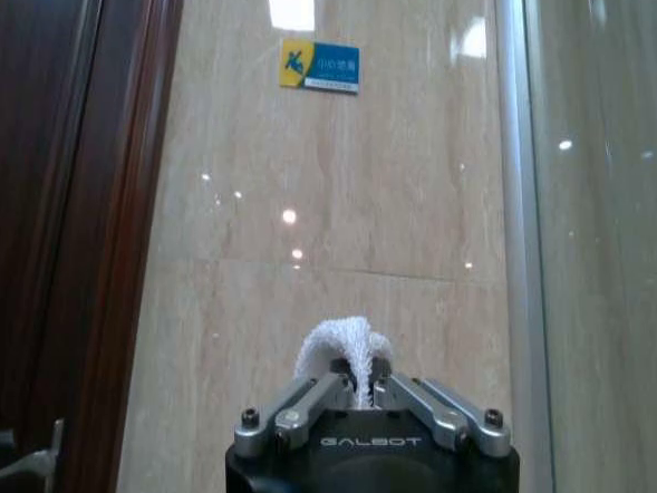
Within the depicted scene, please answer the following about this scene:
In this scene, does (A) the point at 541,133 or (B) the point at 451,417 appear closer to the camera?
(B) the point at 451,417

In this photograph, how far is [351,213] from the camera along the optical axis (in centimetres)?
50.8

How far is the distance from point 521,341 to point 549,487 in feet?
0.43

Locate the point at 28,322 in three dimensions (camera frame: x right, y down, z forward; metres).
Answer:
(-0.449, 0.086, 0.552)

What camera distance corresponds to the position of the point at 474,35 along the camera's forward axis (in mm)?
575

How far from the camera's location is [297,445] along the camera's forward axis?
126 mm

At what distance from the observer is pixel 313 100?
21.12 inches

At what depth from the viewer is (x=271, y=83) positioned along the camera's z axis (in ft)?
1.76

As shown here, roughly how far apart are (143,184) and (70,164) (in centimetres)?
21.5

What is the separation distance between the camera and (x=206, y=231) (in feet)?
1.61

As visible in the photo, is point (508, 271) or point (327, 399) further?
point (508, 271)

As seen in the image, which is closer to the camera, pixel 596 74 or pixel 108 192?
pixel 108 192

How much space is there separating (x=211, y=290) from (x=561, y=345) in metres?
0.46

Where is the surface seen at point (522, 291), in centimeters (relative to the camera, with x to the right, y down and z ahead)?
(25.9, 4.5, 47.1)

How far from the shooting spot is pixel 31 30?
639 millimetres

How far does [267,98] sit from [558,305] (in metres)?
0.46

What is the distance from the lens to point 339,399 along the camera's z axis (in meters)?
0.17

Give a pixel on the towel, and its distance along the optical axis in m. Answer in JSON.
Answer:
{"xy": [343, 350], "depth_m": 0.200}
